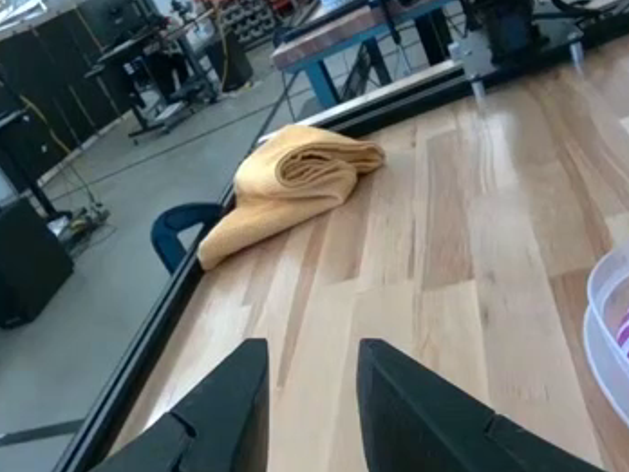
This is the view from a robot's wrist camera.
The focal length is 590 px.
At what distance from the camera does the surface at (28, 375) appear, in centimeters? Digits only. 271.1
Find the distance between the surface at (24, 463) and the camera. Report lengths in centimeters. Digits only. 205.0
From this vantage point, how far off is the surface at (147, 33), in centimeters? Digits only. 520.8
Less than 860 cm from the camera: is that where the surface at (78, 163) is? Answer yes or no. yes
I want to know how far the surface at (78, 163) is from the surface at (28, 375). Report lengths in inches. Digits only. 111.2
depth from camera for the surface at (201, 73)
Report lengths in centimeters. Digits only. 550.4
